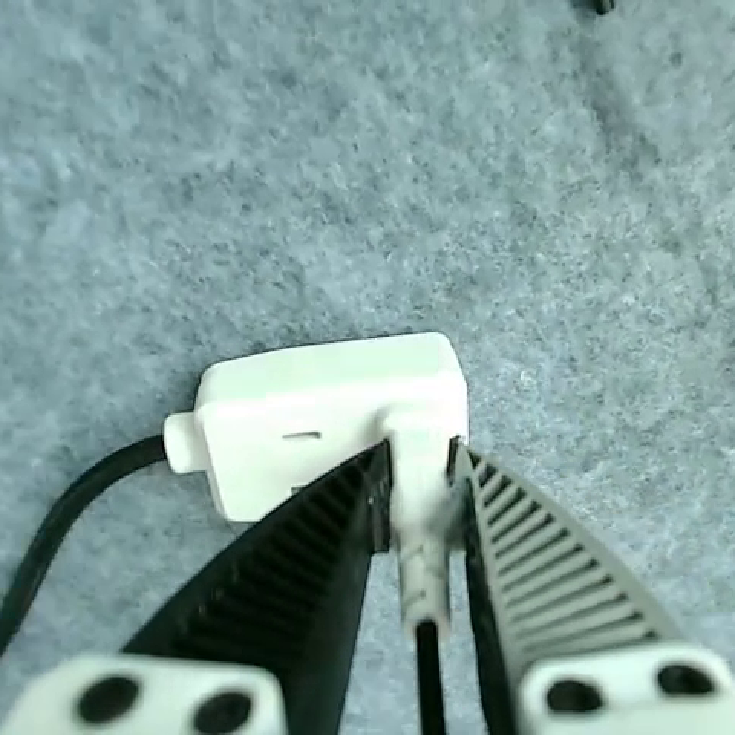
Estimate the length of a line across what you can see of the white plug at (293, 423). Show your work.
Real span ≈ 5.6 cm
Edges: (169, 463), (461, 371)
Span in the image = √((461 - 169)² + (463 - 371)²) = 306 px
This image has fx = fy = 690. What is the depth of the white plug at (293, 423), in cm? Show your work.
Distance from the camera = focal length · real span / span in the image = 690 · 5.6 / 306 = 12.6 cm
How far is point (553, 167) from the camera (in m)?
0.11
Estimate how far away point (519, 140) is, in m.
0.11
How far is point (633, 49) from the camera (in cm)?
10.5
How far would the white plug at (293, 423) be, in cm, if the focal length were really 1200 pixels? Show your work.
Distance from the camera = focal length · real span / span in the image = 1200 · 5.6 / 306 = 22.0 cm
